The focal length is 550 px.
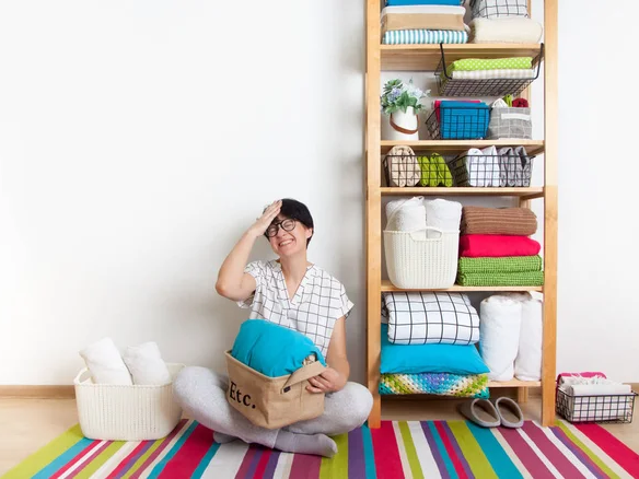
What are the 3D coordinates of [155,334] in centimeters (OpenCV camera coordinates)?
(-76, 44, 255)

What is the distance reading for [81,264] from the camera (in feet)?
8.37

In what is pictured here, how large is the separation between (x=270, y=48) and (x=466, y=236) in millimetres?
1206

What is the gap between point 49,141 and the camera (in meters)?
2.52

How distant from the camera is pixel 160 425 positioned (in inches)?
80.4

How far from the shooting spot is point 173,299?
2536 millimetres

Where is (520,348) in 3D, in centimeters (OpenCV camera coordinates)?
(80, 43, 217)

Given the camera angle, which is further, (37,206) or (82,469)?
(37,206)

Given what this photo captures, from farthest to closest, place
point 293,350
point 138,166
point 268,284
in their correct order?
point 138,166, point 268,284, point 293,350

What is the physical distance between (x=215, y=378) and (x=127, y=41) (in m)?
1.57

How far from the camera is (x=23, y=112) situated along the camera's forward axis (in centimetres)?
253

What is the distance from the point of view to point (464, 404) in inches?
93.3

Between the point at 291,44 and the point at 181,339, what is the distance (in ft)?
4.74

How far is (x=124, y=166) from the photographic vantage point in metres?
2.51

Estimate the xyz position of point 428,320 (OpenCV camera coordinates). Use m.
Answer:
(0.42, 0.31, 2.09)

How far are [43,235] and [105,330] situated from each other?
1.74 feet

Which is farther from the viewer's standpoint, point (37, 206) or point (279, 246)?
point (37, 206)

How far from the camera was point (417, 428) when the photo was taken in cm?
214

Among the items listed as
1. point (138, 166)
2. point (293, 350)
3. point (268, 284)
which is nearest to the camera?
point (293, 350)

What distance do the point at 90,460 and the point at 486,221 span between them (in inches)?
66.2

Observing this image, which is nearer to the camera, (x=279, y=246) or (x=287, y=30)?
(x=279, y=246)

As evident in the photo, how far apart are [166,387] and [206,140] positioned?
1096 millimetres

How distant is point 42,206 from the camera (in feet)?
8.35
